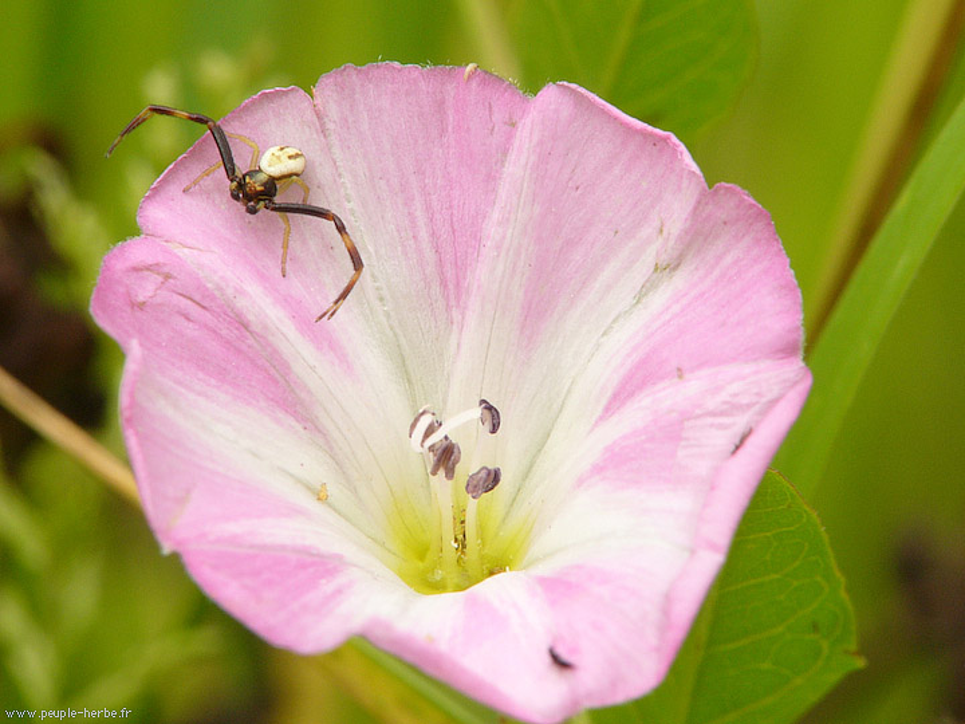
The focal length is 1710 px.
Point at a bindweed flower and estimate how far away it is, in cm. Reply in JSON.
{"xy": [457, 381], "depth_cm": 6.8}
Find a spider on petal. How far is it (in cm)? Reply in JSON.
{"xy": [262, 187], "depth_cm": 6.3}
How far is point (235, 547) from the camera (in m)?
0.056
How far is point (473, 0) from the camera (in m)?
0.079
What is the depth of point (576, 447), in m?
0.065
